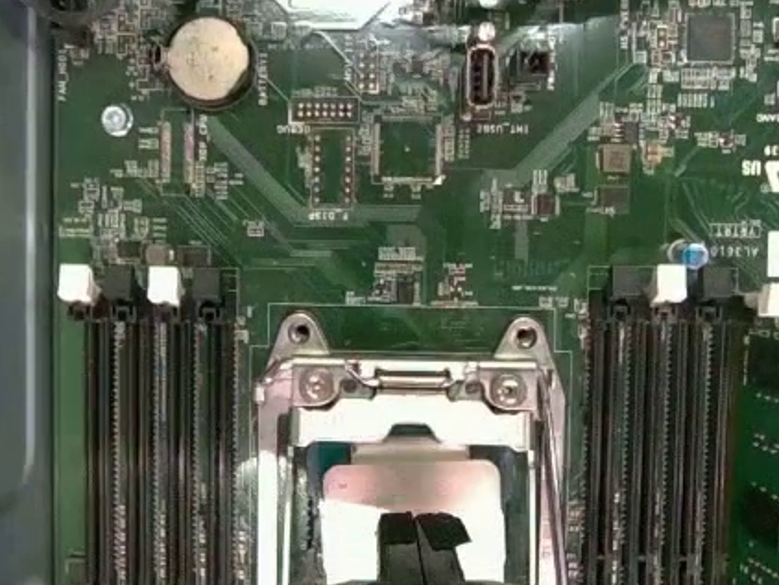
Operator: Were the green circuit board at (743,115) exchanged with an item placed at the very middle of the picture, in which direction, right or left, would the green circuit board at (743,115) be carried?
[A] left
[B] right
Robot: A
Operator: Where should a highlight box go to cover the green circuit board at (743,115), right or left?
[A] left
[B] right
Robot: B
